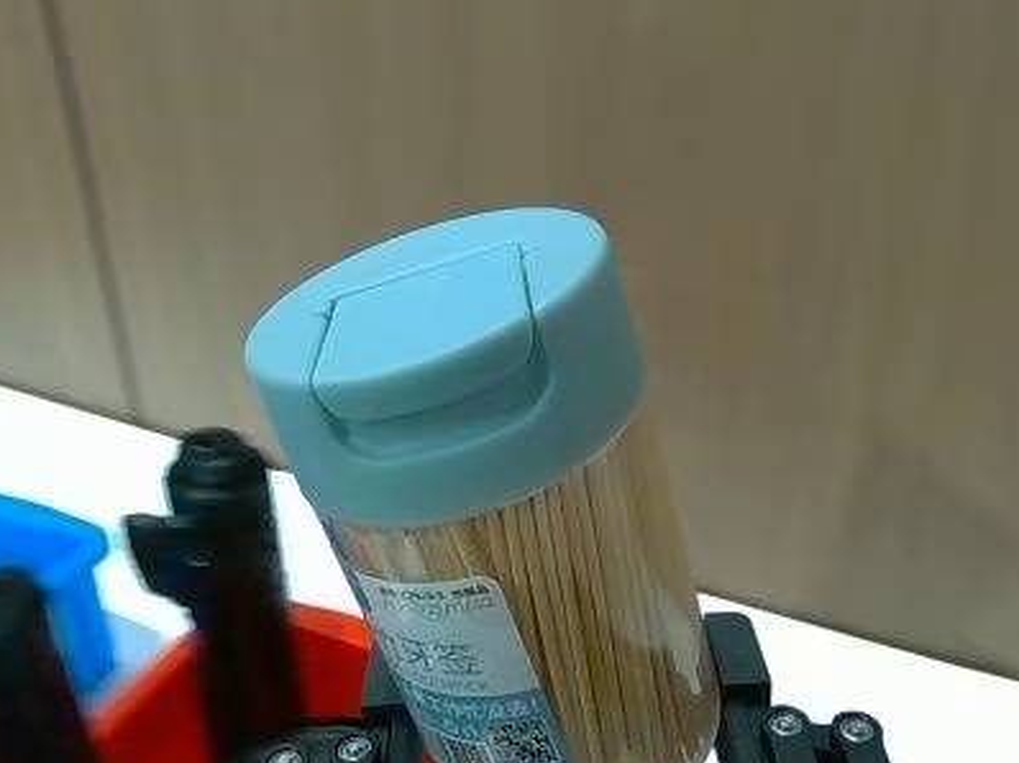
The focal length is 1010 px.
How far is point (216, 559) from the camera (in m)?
0.344
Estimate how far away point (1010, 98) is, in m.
0.375
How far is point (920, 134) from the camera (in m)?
0.394
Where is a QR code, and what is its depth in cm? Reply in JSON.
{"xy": [521, 741], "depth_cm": 12.4}
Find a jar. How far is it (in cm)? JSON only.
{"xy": [451, 380], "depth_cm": 10.3}
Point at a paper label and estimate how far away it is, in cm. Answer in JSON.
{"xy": [446, 636], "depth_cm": 11.7}
